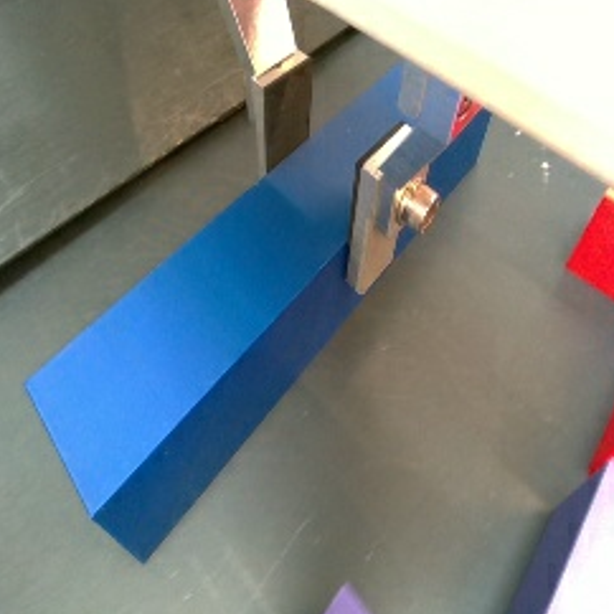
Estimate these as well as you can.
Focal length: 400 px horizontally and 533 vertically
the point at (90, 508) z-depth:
4 in
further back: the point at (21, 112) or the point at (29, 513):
The point at (21, 112)
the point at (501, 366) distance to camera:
6 in
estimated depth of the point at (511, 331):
6 in
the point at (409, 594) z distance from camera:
4 in
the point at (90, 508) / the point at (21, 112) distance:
5 in
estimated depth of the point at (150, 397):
5 in
